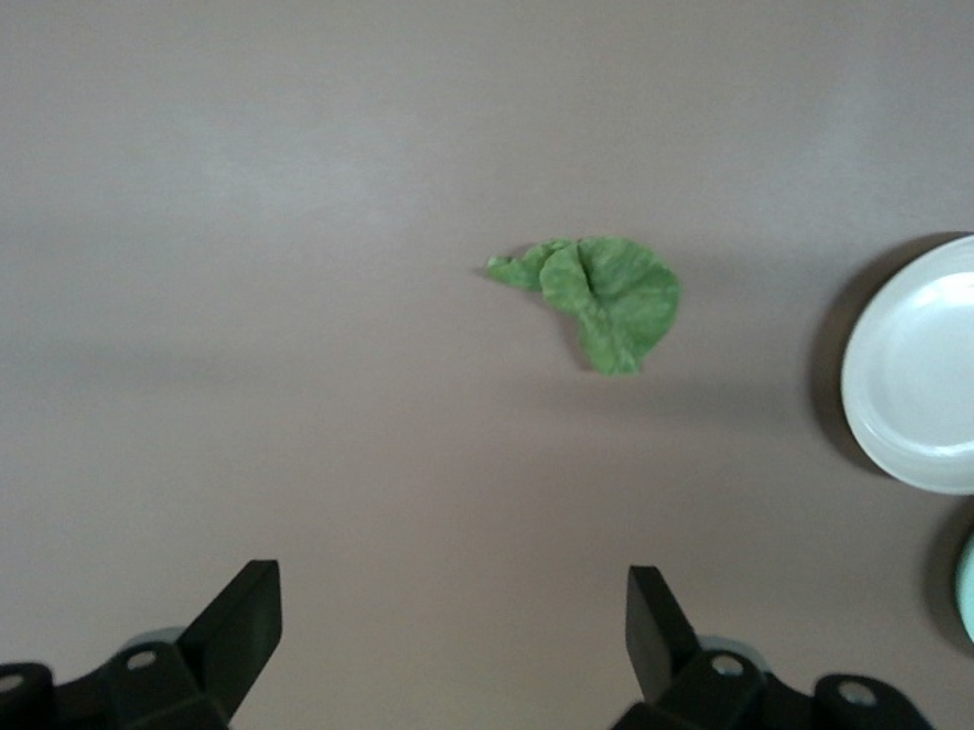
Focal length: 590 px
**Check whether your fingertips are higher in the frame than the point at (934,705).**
yes

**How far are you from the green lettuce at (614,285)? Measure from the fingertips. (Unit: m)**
around 0.319 m

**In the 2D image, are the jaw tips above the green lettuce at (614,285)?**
no

